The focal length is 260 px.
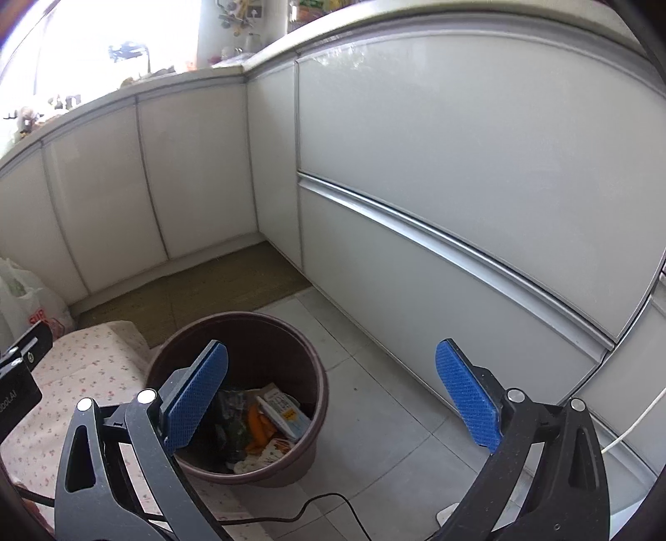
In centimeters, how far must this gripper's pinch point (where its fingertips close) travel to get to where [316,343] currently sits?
57.9

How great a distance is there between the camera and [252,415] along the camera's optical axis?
0.41 metres

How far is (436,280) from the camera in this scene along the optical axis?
0.38 m

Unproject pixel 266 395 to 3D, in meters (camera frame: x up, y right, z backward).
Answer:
(-0.227, -0.123, -0.422)

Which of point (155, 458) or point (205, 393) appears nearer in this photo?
point (155, 458)

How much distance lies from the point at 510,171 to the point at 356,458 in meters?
0.56

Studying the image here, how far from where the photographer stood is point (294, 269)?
971 millimetres

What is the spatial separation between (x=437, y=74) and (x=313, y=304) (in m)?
0.71

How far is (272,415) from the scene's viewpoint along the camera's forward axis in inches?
15.58

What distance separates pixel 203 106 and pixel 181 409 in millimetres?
943

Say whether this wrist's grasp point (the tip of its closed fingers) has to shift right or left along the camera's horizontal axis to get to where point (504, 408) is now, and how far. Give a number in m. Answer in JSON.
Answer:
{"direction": "right", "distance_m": 0.053}

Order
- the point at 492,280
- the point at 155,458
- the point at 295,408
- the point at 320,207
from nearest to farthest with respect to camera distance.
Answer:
the point at 155,458 < the point at 492,280 < the point at 295,408 < the point at 320,207

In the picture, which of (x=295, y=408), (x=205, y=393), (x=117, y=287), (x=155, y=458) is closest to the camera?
(x=155, y=458)

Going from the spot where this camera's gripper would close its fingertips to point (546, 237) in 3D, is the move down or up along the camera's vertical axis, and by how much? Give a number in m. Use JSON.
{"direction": "up", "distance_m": 0.075}

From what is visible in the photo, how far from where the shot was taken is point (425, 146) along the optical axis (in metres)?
0.31

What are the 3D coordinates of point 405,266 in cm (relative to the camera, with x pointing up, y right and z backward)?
(0.9, 12.3, -42.8)

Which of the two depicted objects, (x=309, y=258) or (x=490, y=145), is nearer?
(x=490, y=145)

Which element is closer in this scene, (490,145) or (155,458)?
(155,458)

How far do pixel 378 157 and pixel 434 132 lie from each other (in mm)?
117

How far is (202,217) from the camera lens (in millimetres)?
874

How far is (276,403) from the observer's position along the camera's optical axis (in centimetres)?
41.7

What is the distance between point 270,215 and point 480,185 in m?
0.74

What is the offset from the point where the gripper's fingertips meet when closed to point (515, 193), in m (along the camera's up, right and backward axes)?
(0.126, 0.207, -0.100)

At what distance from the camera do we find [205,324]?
36.1 centimetres

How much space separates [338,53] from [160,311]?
0.92 m

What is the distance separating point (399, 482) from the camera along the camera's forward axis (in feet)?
1.22

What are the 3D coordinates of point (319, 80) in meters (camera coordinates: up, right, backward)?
(0.393, -0.028, -0.421)
